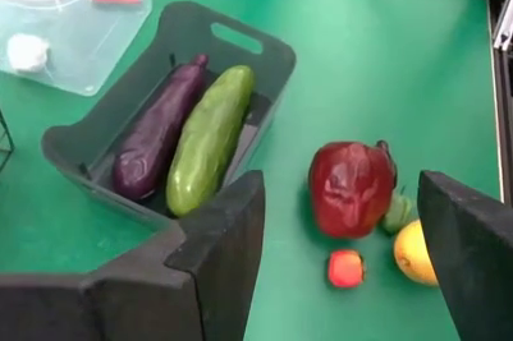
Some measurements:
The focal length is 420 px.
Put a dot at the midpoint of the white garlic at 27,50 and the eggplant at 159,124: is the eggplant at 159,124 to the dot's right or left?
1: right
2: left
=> 1
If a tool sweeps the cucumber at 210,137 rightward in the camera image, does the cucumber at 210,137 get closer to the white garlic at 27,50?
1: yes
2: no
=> 2
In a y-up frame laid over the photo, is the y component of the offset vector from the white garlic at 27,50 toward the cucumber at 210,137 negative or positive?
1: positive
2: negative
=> 2
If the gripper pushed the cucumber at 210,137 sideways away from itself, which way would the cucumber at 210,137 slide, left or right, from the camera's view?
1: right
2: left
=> 2
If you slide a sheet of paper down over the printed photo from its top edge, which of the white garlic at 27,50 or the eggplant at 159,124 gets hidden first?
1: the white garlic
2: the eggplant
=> 1
